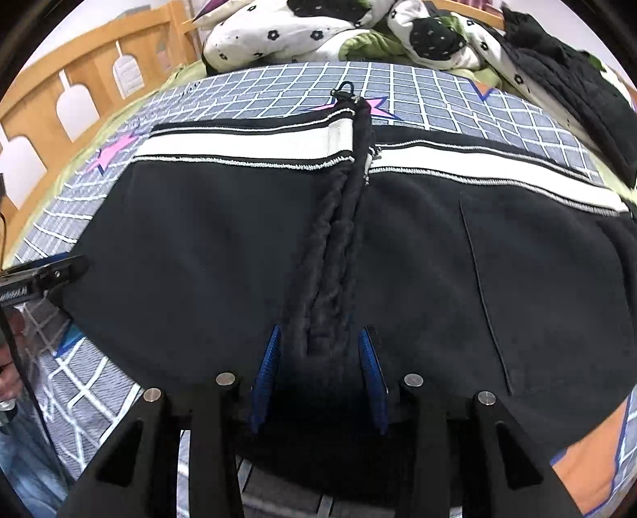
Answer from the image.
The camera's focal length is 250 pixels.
> Report the depth value at point x=445, y=259. Tell me briefly.
It's 13.2 cm away.
> Report the depth value at point x=186, y=248. Tell me briefly.
That's 15.7 cm.
> Report the depth value at point x=501, y=141. Tell me briefly.
Looks like 23.8 cm.
> ok so point x=316, y=221 and point x=307, y=298, which one is further away from the camera in this shot
Tell me briefly.
Point x=316, y=221 is farther.
> How far away does point x=128, y=397 sit from the point where this was shot? Tell me briefly.
10.5 cm from the camera.
> What's the z-distance of point x=311, y=242 from the camera? Tell me briefly.
Estimated at 14.6 cm.
